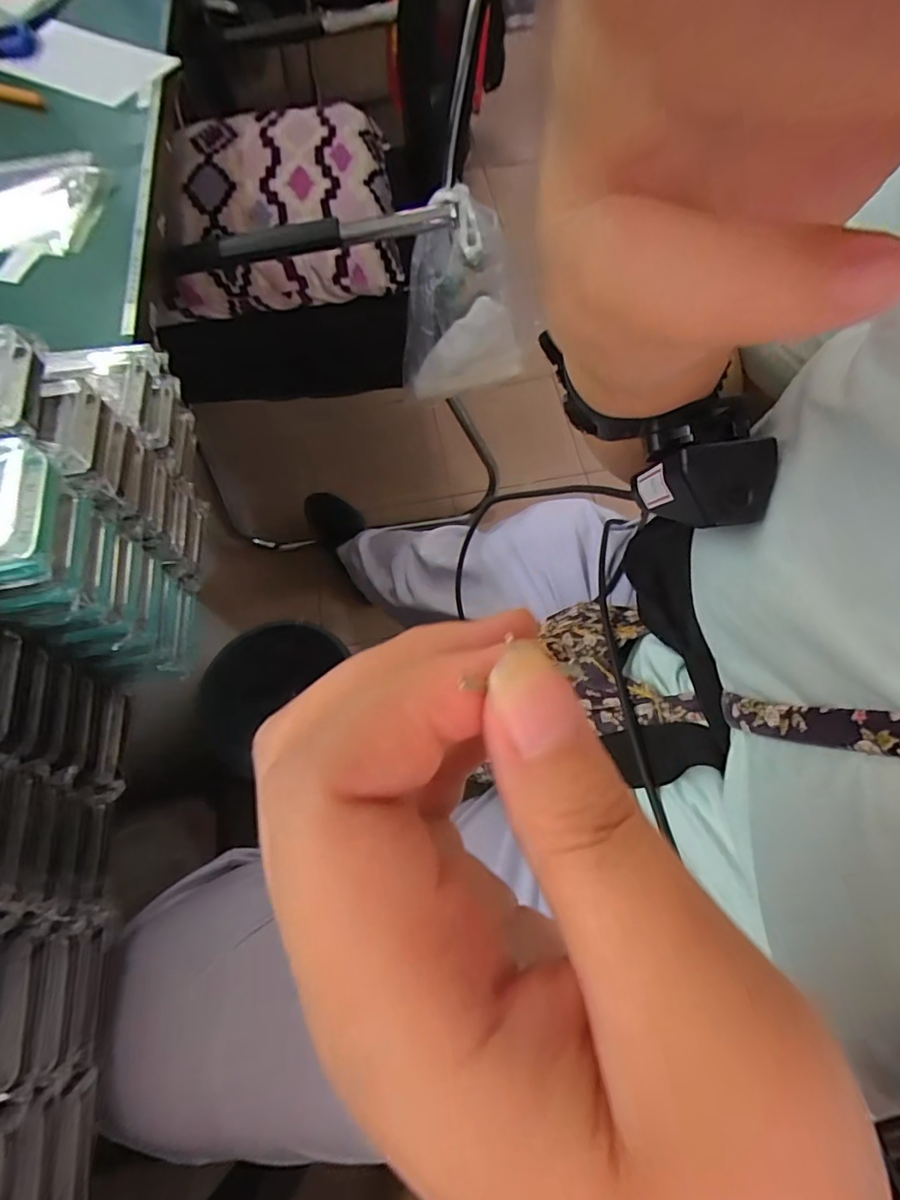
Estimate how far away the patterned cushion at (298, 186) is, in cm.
65.1
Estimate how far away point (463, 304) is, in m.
0.65
